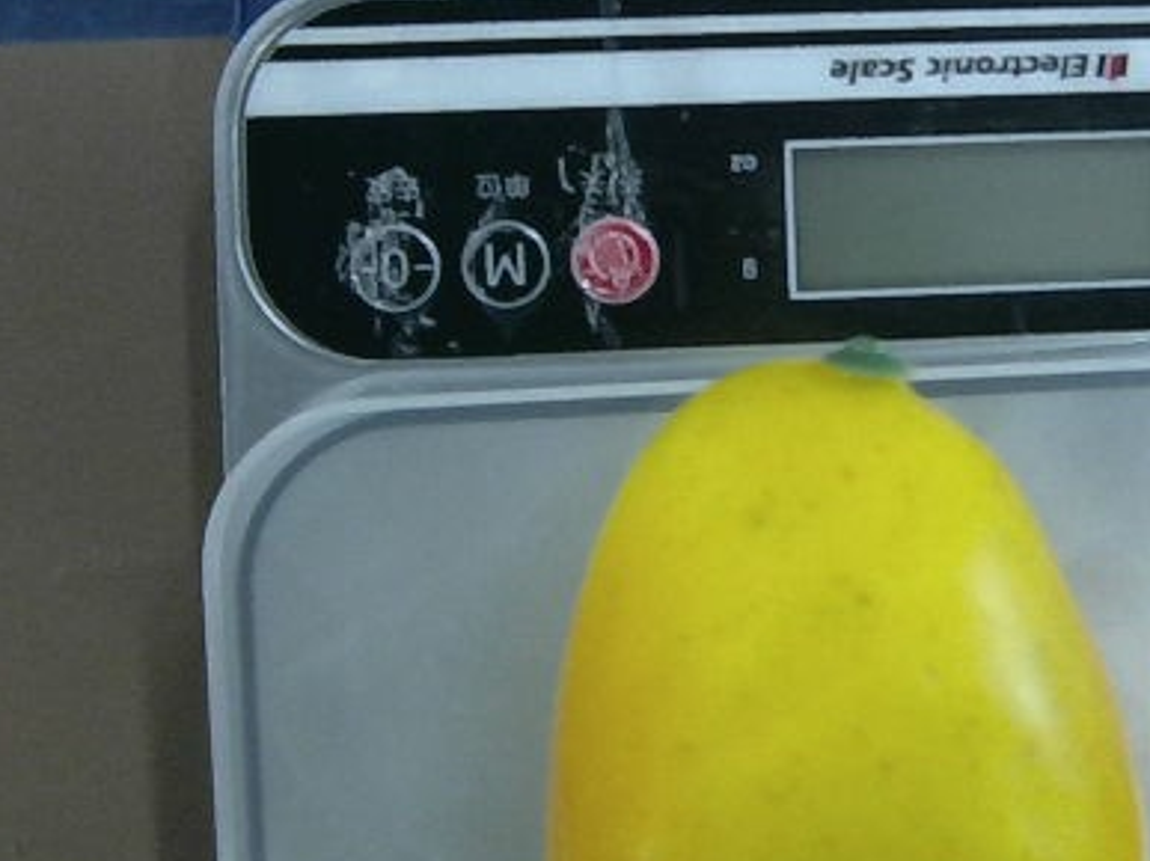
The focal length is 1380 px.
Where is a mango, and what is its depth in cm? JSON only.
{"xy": [842, 725], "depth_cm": 12.9}
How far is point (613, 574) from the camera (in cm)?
14.8
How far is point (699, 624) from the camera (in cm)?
13.6
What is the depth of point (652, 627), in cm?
14.0
